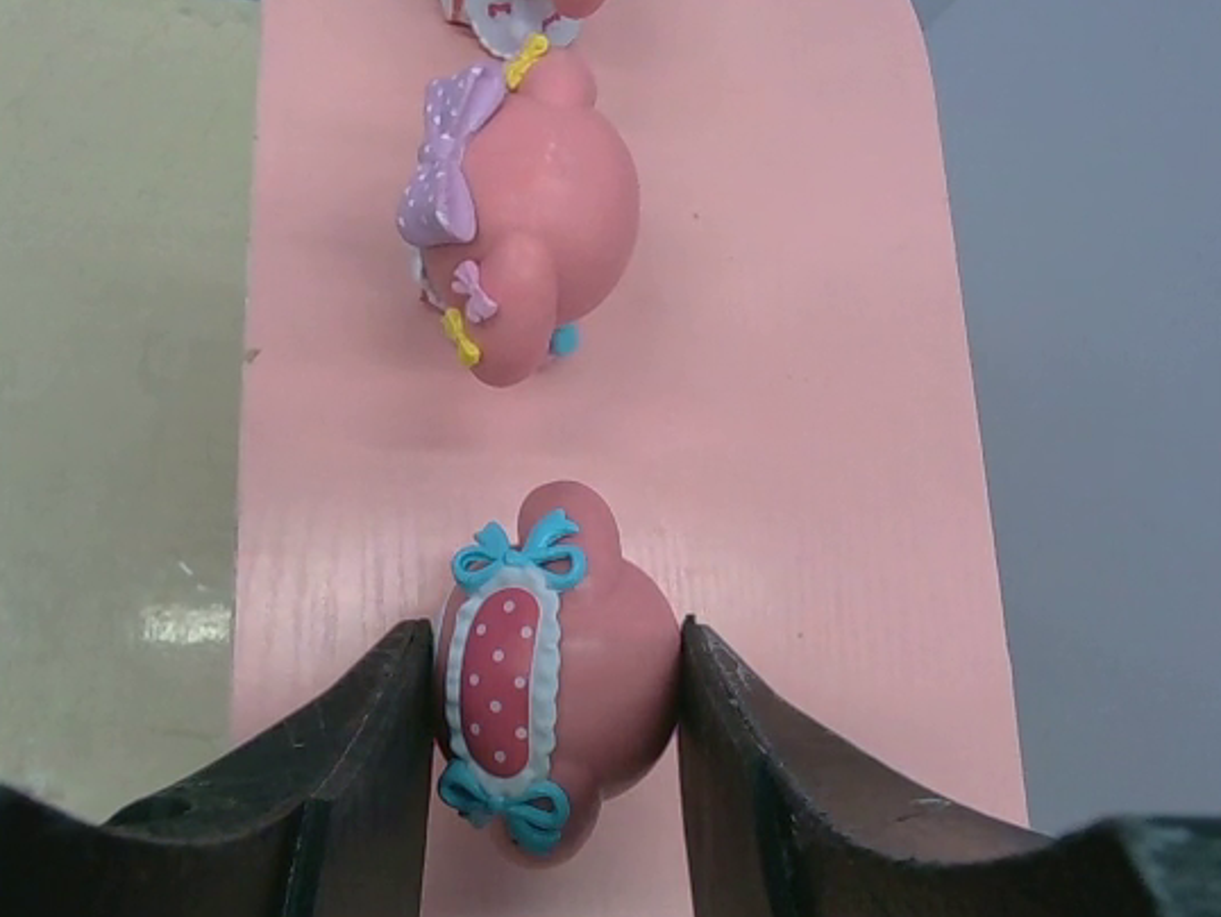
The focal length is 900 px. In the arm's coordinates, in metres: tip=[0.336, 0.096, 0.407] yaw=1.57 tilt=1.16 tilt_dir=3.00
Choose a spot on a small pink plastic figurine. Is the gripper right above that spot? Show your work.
Small pink plastic figurine: pixel (554, 634)
Going straight down, the gripper lands at: (556, 636)
Gap right in the picture ≈ -0.009 m
Gap up in the picture ≈ -0.003 m
Picture right, in the arm's axes = (cos(yaw), sin(yaw)) = (cos(1.57), sin(1.57)) = (0.001, 1.000)
Picture up, in the arm's axes = (-sin(yaw), cos(yaw)) = (-1.000, 0.001)
Move = gap right × picture right + gap up × picture up = -0.009 × (0.001, 1.000) + (-0.003) × (-1.000, 0.001) = (0.003, -0.009) m
New position = tip + move = (0.336, 0.096) + (0.003, -0.009) = (0.339, 0.087) m
Length of the move = √(0.003² + (-0.009)²) = 0.009 m
Lined up (within 0.02 m)? 0.009 < 0.02, so yes
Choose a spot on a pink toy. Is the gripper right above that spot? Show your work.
Pink toy: pixel (509, 5)
Going straight down, the gripper lands at: (556, 636)
Gap right in the picture ≈ -0.007 m
Gap up in the picture ≈ 0.142 m
Picture right, in the arm's axes = (cos(yaw), sin(yaw)) = (cos(1.57), sin(1.57)) = (0.001, 1.000)
Picture up, in the arm's axes = (-sin(yaw), cos(yaw)) = (-1.000, 0.001)
Move = gap right × picture right + gap up × picture up = -0.007 × (0.001, 1.000) + 0.142 × (-1.000, 0.001) = (-0.142, -0.007) m
New position = tip + move = (0.336, 0.096) + (-0.142, -0.007) = (0.194, 0.089) m
Length of the move = √((-0.142)² + (-0.007)²) = 0.142 m
Lined up (within 0.02 m)? 0.142 ≥ 0.02, so no
